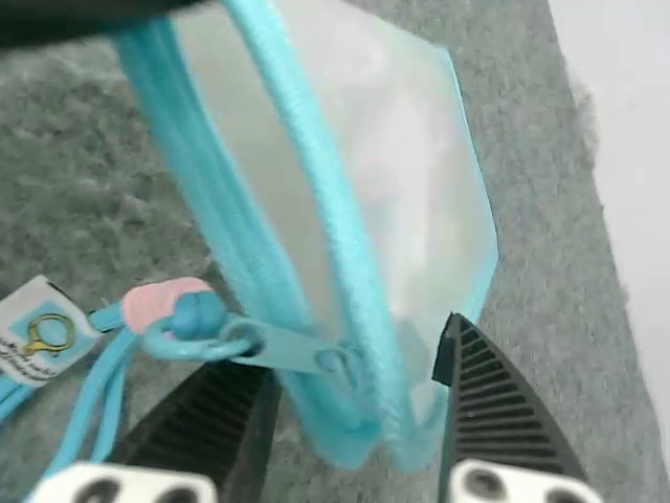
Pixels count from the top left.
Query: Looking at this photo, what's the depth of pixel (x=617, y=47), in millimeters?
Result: 445 mm.
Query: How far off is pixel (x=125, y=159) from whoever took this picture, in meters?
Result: 0.179 m.
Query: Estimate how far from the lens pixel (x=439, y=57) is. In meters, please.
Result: 0.328 m.
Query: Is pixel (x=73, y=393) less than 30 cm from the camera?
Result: Yep.
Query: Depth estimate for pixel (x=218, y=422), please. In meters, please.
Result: 0.093 m.
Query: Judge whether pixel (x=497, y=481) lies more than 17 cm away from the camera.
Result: Nope.
